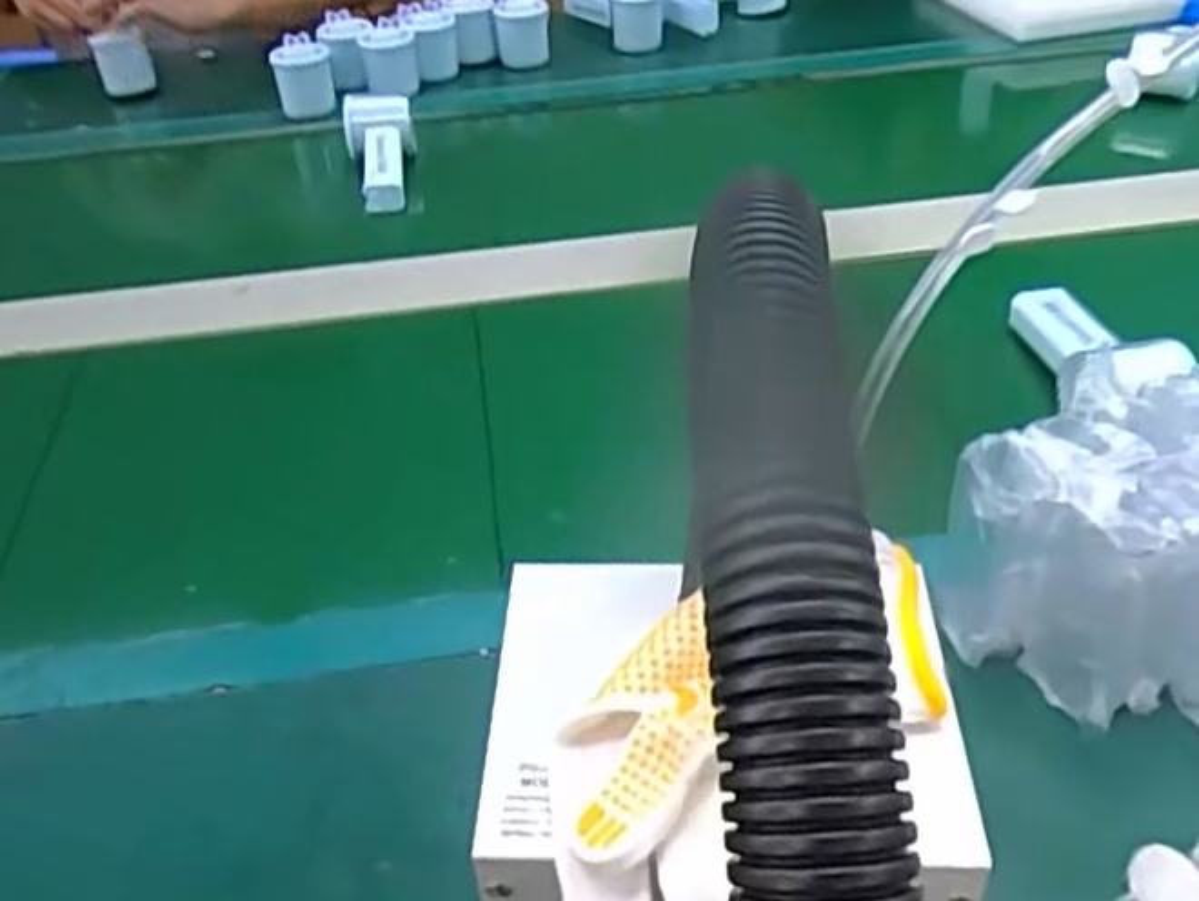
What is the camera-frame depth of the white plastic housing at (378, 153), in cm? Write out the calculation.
Opposite edges: (374, 95), (389, 213)
Actual size across the view ≈ 10.8 cm
Size in pixels = √((389 - 374)² + (213 - 95)²) = 119 px
Focal length ≈ 1130 px
Depth = focal length · actual size / size in pixels = 1130 · 10.8 / 119 = 102.6 cm
